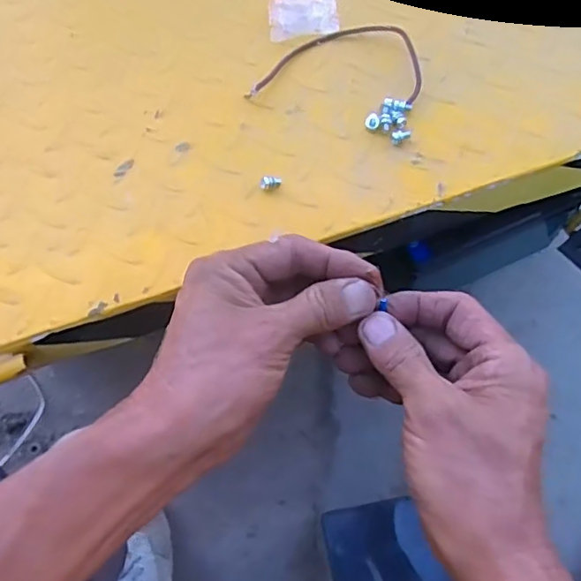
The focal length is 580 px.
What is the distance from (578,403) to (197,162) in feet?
1.893

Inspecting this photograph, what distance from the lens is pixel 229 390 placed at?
0.268 meters

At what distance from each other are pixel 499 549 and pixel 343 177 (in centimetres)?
22.9

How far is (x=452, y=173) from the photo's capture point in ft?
1.211

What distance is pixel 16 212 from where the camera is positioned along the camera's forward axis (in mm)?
376

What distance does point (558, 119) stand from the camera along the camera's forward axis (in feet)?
1.257

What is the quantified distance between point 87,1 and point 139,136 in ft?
0.433

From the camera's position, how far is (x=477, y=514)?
0.802ft

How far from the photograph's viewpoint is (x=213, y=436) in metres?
0.269

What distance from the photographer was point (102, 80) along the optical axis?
0.407m

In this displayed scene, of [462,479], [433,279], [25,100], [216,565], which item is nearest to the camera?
[462,479]

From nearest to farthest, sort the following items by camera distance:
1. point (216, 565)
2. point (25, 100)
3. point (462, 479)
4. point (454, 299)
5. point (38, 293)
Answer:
point (462, 479), point (454, 299), point (38, 293), point (25, 100), point (216, 565)

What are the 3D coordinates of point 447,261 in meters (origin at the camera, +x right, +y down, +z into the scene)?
(0.120, -0.022, 0.446)

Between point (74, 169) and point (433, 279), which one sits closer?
point (74, 169)

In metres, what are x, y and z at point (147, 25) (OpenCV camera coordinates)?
(-0.104, -0.192, 0.423)

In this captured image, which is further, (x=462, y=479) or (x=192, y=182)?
(x=192, y=182)

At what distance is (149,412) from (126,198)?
16.4 centimetres

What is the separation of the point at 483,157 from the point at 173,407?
24.9 centimetres

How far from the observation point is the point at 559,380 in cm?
73.2

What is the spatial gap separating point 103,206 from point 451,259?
25.5 cm

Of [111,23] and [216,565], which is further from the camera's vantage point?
[216,565]

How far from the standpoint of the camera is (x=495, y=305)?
2.554 ft

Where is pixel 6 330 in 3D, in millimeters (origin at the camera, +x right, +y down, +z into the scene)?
(-168, 24, 346)
